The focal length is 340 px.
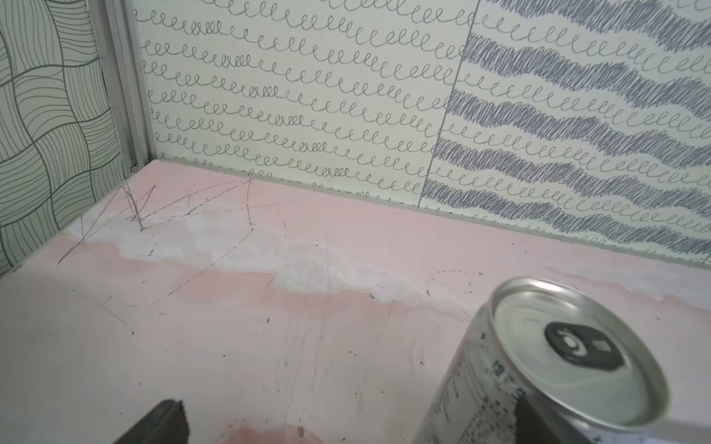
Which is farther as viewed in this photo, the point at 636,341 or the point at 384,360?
the point at 384,360

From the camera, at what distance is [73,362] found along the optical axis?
0.225 m

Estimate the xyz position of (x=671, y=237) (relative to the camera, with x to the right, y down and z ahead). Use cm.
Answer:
(43.7, 2.1, 48.4)

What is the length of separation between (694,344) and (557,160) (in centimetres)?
22.4

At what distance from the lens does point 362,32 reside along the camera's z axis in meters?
0.386

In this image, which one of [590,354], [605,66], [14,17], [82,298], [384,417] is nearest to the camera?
[590,354]

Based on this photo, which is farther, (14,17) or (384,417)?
(14,17)

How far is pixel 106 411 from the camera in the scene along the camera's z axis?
0.675 feet

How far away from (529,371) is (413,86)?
0.363m

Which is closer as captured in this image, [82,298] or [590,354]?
[590,354]

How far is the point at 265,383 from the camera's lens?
9.30 inches

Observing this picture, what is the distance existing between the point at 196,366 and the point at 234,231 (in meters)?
0.149

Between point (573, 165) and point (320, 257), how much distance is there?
34.2cm

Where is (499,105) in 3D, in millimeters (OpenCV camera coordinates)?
(171, -130, 413)

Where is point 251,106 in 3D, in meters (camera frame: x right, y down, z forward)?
(-0.134, -0.139, 0.440)

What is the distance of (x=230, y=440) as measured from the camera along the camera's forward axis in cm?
20.5

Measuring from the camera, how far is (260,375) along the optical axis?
240mm

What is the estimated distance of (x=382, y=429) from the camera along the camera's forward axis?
0.742 feet

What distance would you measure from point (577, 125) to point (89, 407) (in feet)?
1.716

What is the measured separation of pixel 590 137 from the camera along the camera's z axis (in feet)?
1.384

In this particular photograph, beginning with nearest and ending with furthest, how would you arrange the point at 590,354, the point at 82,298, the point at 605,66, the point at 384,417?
the point at 590,354
the point at 384,417
the point at 82,298
the point at 605,66

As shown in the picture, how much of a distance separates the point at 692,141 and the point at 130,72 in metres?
0.673

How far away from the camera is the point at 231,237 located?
348 millimetres
